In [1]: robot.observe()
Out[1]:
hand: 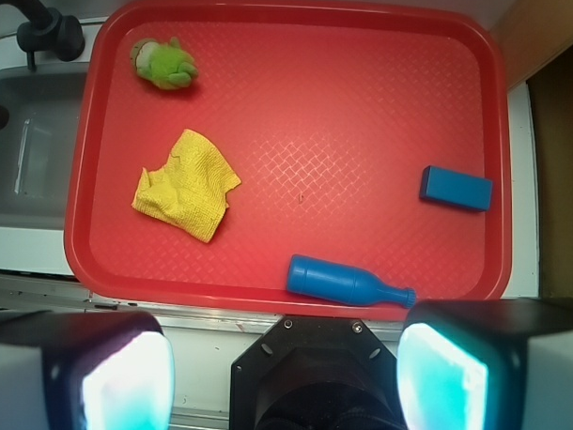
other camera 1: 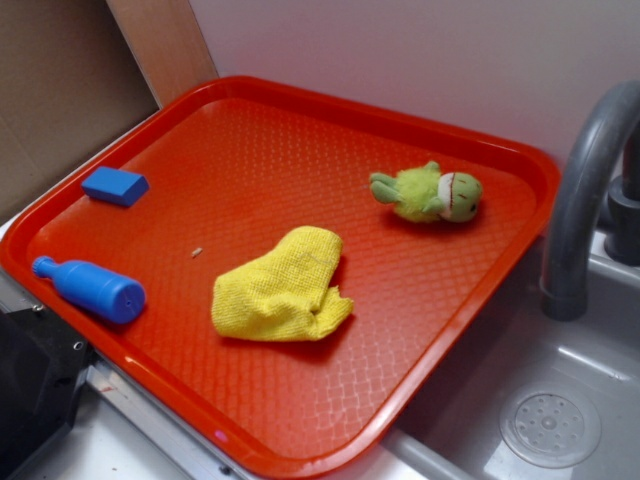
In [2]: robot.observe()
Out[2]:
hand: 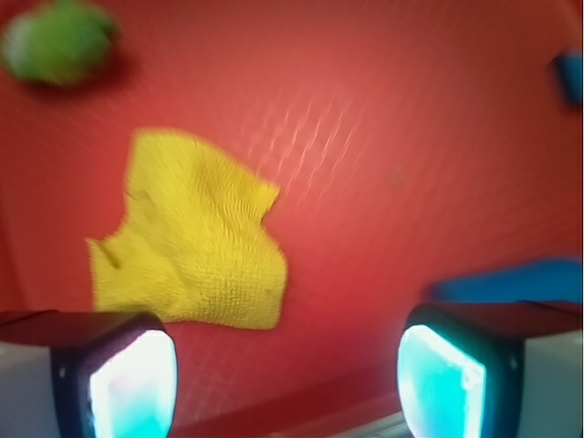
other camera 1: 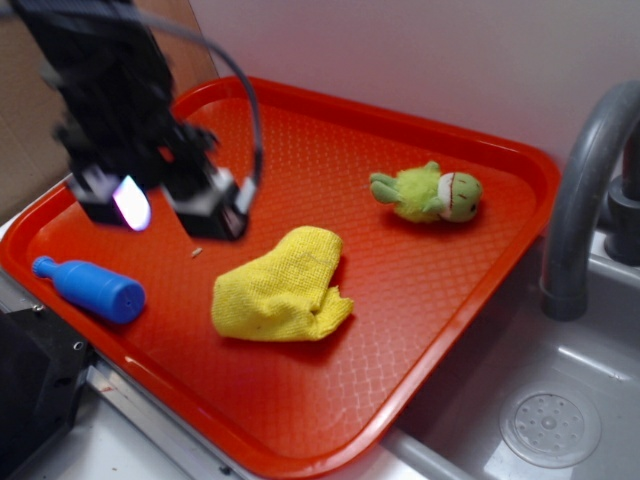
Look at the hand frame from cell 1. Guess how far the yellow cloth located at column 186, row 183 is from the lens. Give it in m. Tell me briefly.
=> Roughly 0.293 m.
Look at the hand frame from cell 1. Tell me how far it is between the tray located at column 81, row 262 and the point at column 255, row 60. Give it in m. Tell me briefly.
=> 0.269 m
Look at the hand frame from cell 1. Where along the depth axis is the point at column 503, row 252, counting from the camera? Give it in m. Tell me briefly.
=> Depth: 0.287 m.
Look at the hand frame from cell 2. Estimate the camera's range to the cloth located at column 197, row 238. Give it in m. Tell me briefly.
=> Roughly 0.160 m from the viewpoint.
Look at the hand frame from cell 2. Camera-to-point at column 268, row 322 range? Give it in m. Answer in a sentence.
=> Its depth is about 0.166 m.
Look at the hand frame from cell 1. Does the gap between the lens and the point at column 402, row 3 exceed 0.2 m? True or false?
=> true
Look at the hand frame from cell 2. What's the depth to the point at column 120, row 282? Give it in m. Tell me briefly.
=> Estimated at 0.166 m.
